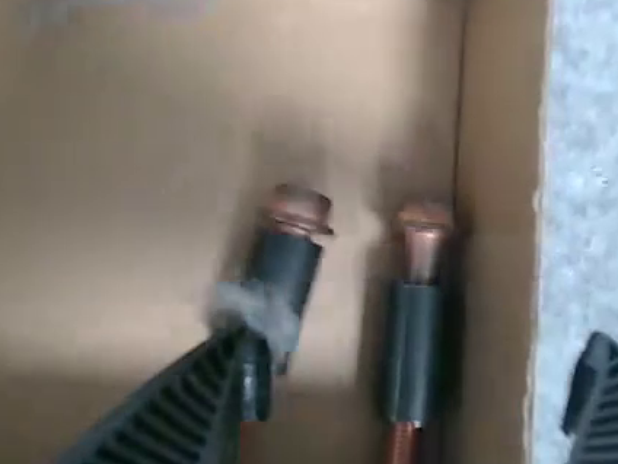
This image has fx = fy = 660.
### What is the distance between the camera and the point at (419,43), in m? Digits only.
0.186

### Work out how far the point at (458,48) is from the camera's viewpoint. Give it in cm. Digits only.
18.7

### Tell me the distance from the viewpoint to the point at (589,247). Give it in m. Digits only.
0.189

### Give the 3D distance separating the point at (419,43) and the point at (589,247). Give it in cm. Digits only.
7.7

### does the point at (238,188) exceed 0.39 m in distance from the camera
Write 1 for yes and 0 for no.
0

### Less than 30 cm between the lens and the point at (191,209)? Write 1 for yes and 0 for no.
1

